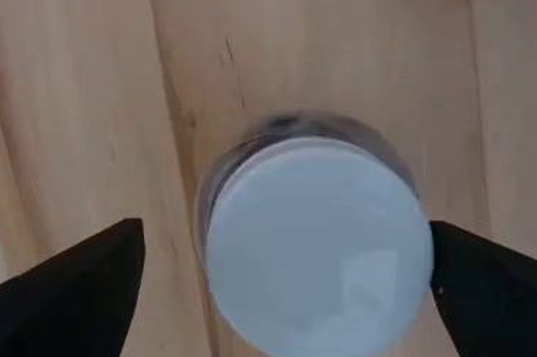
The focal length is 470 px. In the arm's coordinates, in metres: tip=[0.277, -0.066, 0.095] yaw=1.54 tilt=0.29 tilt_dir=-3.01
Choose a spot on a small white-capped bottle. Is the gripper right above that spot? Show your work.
Small white-capped bottle: pixel (313, 251)
Where the gripper would land: (293, 245)
Gap right in the picture ~ 0.004 m
Gap up in the picture ~ 0.001 m
Picture right, in the arm's axes = (cos(yaw), sin(yaw)) = (cos(1.54), sin(1.54)) = (0.031, 1.000)
Picture up, in the arm's axes = (-sin(yaw), cos(yaw)) = (-1.000, 0.031)
Move = gap right * picture right + gap up * picture up = 0.004 * (0.031, 1.000) + 0.001 * (-1.000, 0.031) = (-0.001, 0.004) m
Goal = tip + move = (0.277, -0.066) + (-0.001, 0.004) = (0.276, -0.062) m
Distance to move = sqrt((-0.001)**2 + 0.004**2) = 0.004 m
Lined up (within 0.02 m)? 0.004 < 0.02, so yes
